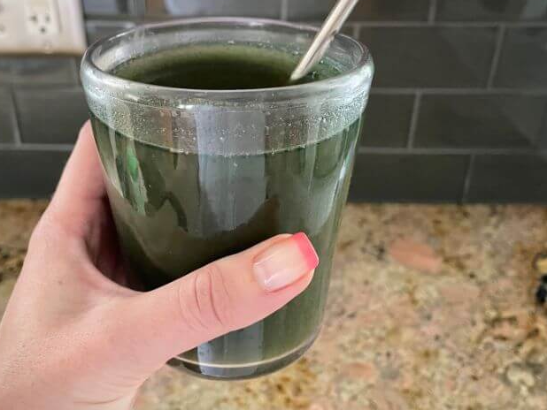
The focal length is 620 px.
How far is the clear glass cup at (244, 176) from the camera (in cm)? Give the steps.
Endpoints: (226, 18), (226, 378)
Real span ≈ 21.7 cm
Apparent span = 378 - 18 = 360 px
Depth = focal length · real span / apparent span = 620 · 21.7 / 360 = 37.4 cm
